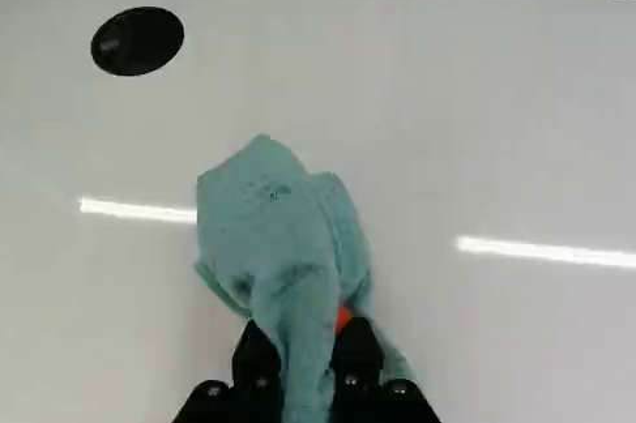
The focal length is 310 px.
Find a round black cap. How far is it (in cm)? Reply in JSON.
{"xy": [137, 41], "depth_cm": 28.3}
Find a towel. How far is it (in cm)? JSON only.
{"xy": [272, 225], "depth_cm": 14.1}
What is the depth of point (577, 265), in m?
0.207
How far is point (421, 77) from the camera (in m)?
0.260
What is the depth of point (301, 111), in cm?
25.4
